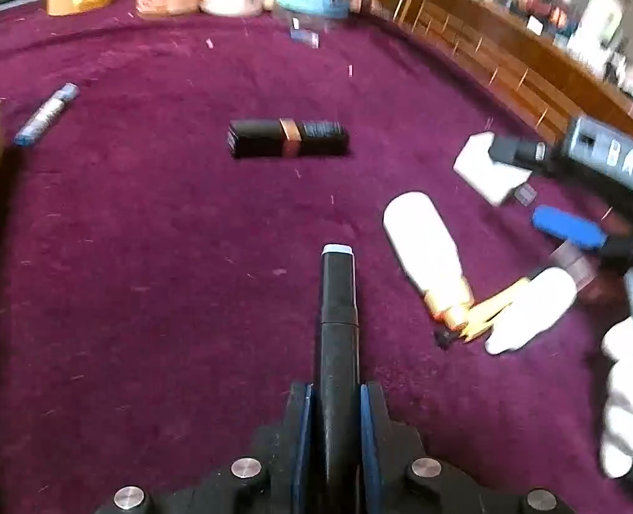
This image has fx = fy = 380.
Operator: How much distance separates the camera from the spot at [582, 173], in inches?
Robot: approx. 5.6 inches
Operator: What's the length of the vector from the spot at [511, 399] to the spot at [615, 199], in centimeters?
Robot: approx. 11.3 centimeters
